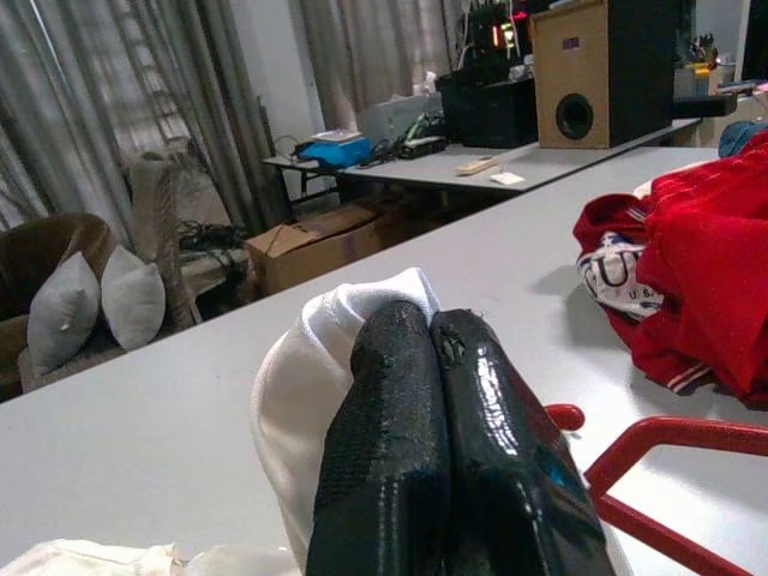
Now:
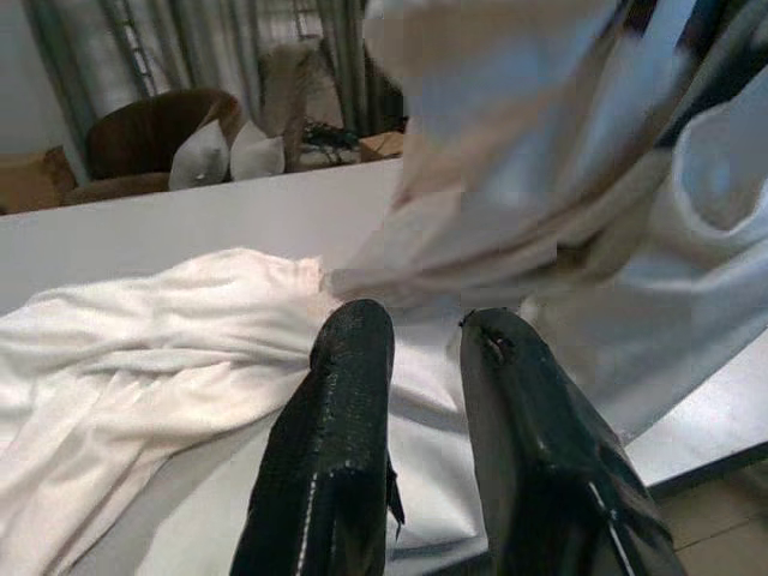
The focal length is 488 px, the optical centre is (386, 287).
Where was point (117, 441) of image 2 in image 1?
out of view
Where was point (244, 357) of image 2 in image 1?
out of view
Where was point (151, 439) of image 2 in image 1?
out of view
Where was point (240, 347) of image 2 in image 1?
out of view
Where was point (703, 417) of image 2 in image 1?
out of view
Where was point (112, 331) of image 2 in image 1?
out of view
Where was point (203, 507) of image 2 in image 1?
out of view
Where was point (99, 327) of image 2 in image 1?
out of view
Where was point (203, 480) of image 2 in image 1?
out of view
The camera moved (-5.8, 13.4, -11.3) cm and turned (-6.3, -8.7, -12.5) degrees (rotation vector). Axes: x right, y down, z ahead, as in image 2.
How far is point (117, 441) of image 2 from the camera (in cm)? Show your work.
In image 1: out of view, so can't triangulate
Depth by eye ≈ 26.1 cm
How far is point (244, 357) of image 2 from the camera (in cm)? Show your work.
In image 1: out of view, so can't triangulate
Depth by eye ≈ 33.7 cm
